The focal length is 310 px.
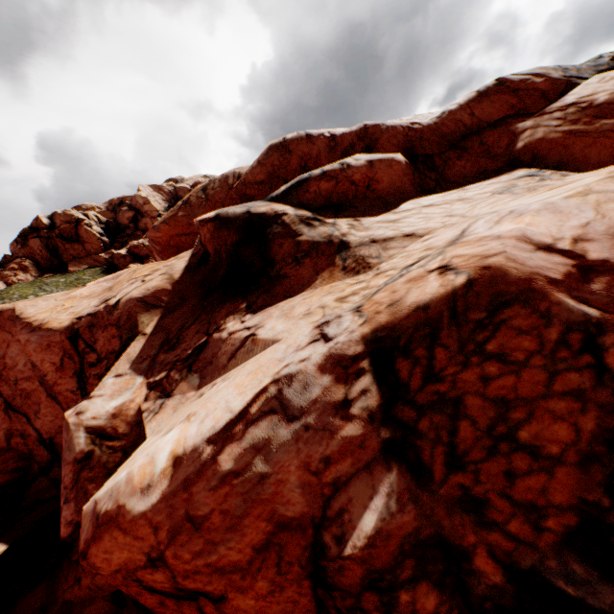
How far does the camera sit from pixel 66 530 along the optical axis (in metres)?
8.69

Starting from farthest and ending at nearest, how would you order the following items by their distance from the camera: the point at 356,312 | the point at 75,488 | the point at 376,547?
the point at 75,488
the point at 356,312
the point at 376,547

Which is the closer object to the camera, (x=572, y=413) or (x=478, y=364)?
(x=572, y=413)

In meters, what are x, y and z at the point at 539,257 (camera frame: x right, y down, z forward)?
(3.93, -0.83, 5.18)

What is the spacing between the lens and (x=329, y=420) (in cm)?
542

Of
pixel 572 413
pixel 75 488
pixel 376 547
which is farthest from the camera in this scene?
pixel 75 488

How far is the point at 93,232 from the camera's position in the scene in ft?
200

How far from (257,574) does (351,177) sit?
48.4ft

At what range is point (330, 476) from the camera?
5.12m

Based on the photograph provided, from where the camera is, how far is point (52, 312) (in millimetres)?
16391

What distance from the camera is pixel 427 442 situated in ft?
16.1

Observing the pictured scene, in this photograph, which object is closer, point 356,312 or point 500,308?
point 500,308

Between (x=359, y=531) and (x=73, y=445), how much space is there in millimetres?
9440

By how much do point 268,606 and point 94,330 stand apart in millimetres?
14345

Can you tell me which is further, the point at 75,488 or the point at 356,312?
the point at 75,488

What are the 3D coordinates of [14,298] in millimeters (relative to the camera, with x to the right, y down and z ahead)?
(-45675, -1275, 48000)

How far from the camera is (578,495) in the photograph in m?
3.80

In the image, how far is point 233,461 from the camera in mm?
5266

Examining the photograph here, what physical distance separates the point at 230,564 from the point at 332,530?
6.49ft

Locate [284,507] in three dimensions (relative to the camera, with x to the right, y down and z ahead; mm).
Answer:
(-378, 3355, 5148)

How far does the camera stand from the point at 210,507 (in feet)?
16.8

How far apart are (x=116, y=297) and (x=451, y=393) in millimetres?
15746

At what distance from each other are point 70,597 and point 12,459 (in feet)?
42.3
